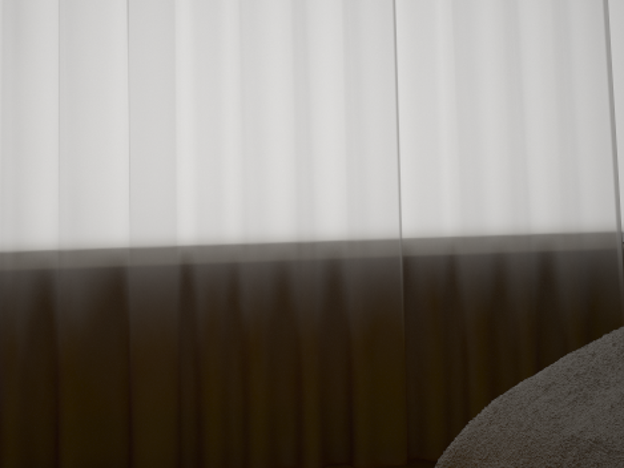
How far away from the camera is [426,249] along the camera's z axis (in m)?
2.39

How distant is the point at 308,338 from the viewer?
2.31 meters

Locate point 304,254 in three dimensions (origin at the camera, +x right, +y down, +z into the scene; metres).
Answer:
(-0.02, 0.04, 2.31)

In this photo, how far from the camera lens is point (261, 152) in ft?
7.59

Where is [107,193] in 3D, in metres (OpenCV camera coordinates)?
(-0.40, -0.08, 2.28)

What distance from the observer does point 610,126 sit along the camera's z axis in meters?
2.44

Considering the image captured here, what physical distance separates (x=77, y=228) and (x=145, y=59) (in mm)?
352

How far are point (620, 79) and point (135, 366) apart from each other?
3.83 feet

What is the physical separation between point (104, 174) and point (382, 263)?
0.58m

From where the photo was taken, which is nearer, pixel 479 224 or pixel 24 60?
pixel 24 60

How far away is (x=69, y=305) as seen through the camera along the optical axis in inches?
87.4

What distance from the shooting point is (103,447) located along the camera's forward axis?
2.28 m

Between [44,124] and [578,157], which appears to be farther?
[578,157]

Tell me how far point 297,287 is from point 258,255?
0.10 metres

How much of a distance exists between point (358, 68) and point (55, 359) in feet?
2.69

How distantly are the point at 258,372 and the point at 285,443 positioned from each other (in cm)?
16

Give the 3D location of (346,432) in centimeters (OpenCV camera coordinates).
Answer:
(7, 39, 238)

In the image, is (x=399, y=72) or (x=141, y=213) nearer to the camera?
(x=141, y=213)

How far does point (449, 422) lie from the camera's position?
7.94 feet

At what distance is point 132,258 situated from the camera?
2.26 meters

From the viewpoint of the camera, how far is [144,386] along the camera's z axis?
2254mm
